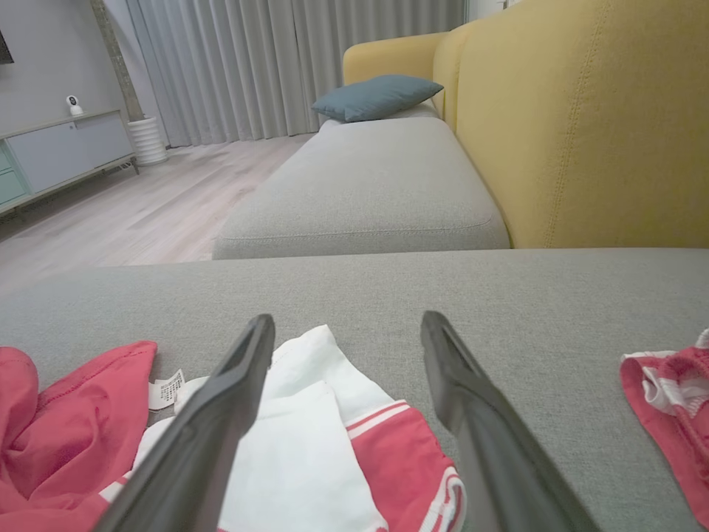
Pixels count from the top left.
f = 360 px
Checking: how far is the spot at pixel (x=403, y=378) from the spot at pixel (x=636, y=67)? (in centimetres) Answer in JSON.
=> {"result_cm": 45.9}
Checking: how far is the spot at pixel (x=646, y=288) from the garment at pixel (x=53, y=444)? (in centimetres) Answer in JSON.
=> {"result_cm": 49.7}
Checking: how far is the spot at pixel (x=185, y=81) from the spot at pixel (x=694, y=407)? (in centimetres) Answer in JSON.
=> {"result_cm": 432.6}
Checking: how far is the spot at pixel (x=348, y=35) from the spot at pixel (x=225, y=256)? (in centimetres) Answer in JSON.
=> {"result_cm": 331.5}
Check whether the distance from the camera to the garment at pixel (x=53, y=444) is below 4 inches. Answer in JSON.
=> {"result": false}
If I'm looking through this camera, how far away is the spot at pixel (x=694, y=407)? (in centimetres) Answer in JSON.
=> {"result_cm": 20.6}
